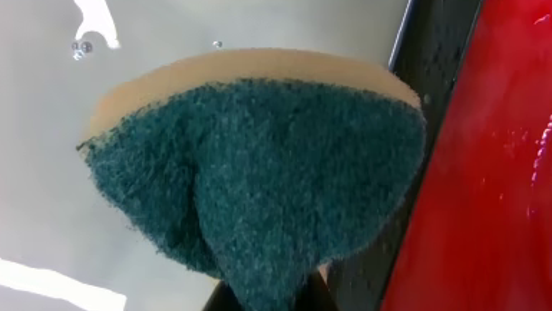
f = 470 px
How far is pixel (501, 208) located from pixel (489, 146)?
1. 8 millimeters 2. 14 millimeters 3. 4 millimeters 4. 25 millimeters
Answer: 4
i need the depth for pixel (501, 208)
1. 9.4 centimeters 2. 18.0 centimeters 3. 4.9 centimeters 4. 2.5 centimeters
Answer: 2
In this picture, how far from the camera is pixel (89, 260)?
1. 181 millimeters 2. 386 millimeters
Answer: 1
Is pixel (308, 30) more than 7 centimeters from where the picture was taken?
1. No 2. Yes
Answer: 2
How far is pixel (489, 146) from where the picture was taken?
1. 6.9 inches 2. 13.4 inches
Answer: 1
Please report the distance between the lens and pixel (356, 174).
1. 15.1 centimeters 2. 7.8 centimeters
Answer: 2
